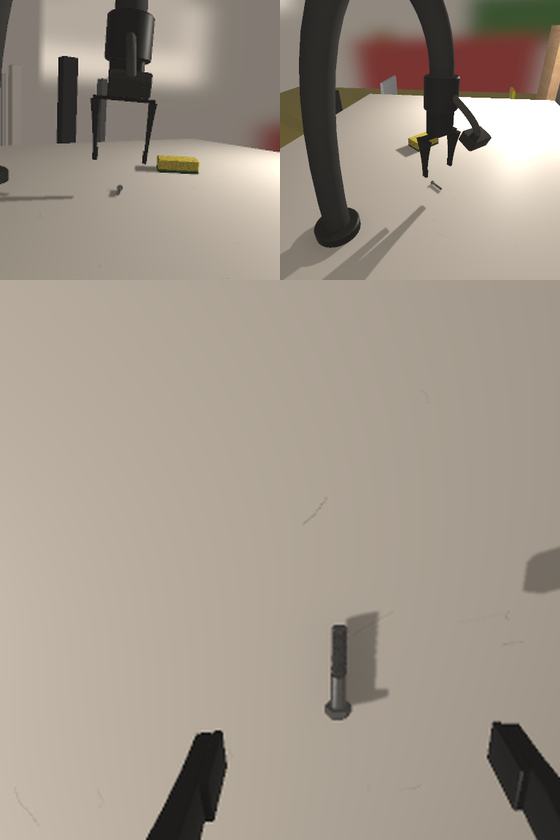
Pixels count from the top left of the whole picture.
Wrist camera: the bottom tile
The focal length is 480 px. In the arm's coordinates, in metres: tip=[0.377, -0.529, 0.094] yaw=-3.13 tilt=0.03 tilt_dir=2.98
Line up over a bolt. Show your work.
Bolt: pixel (338, 676)
Where the gripper would land: (342, 661)
Gap right in the image ≈ -0.002 m
Gap up in the image ≈ -0.007 m
Image right, in the arm's axes = (cos(yaw), sin(yaw)) = (cos(-3.13), sin(-3.13)) = (-1.000, -0.012)
Image up, in the arm's axes = (-sin(yaw), cos(yaw)) = (0.012, -1.000)
Move = gap right × image right + gap up × image up = -0.002 × (-1.000, -0.012) + (-0.007) × (0.012, -1.000) = (0.002, 0.007) m
Goal = tip + move = (0.377, -0.529) + (0.002, 0.007) = (0.379, -0.522) m
Distance to move = √(0.002² + 0.007²) = 0.007 m
Lined up before moving (within 0.02 m)? 0.007 < 0.02, so yes
